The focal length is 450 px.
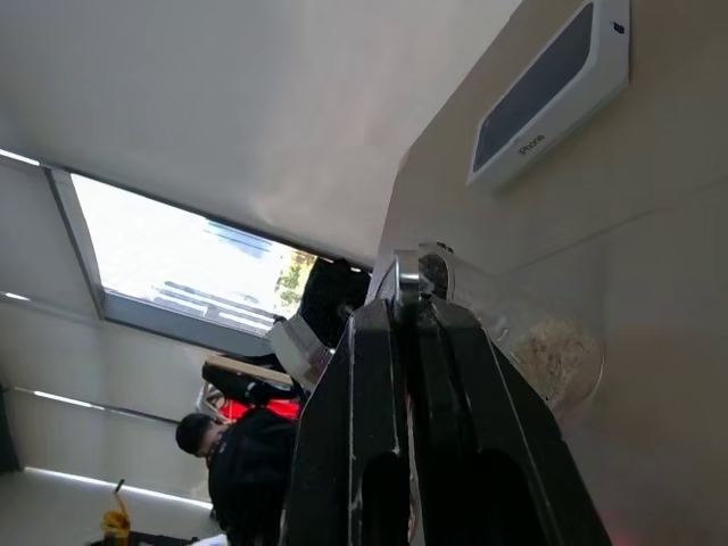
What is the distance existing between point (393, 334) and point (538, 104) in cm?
35.8

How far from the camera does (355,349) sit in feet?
0.237

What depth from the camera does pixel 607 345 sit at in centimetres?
27.1

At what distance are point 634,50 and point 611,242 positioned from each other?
0.499 ft

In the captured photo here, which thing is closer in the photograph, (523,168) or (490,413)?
(490,413)

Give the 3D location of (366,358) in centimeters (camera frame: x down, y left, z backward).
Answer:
(1.3, -0.1, -7.0)

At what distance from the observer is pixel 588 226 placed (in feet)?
1.064

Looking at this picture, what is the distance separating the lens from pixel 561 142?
0.392m

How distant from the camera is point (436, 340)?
0.075 m

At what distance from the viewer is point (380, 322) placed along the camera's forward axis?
0.260 ft

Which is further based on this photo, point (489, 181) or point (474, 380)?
point (489, 181)

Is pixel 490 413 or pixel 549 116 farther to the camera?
pixel 549 116

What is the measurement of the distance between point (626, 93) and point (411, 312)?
0.339 m

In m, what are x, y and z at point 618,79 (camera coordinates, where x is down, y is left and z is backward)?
(-0.138, -0.185, -0.324)

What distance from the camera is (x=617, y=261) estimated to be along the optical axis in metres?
0.287

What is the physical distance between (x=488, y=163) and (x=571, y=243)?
0.129 m

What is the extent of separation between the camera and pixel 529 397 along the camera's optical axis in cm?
6.4

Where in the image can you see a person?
(246, 468)
